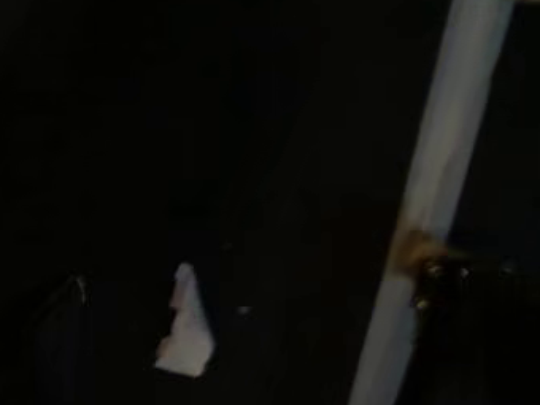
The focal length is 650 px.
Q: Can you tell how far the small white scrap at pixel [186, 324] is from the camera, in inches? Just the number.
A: 24.6
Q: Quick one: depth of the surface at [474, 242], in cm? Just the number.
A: 58.7
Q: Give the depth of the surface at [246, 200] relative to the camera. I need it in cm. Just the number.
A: 57.5
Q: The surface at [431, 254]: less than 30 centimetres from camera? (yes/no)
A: No
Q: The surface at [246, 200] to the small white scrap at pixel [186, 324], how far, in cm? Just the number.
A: 14.4
